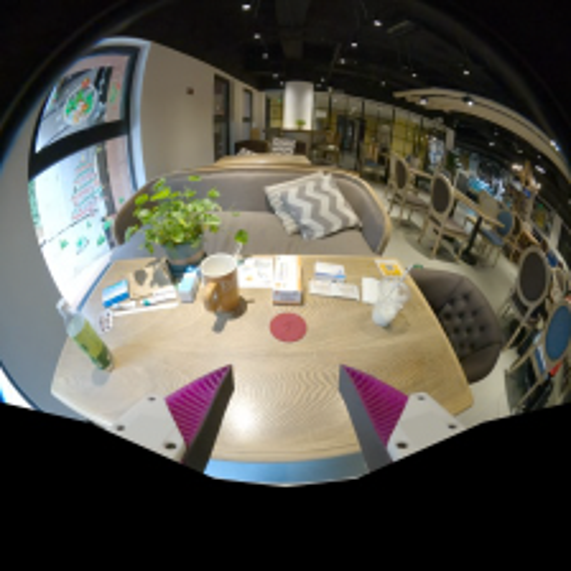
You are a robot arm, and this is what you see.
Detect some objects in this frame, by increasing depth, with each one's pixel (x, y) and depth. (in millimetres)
1. brown mug: [220, 284], 487 mm
2. red round coaster: [289, 327], 537 mm
3. blue packet: [118, 291], 552 mm
4. potted green plant: [172, 220], 552 mm
5. white box: [286, 276], 604 mm
6. grey chevron pillow: [319, 207], 1304 mm
7. grey sofa: [240, 189], 1477 mm
8. wooden chair: [442, 197], 1816 mm
9. wooden chair: [406, 197], 2533 mm
10. grey chevron pillow: [279, 146], 3346 mm
11. wooden chair: [368, 151], 4972 mm

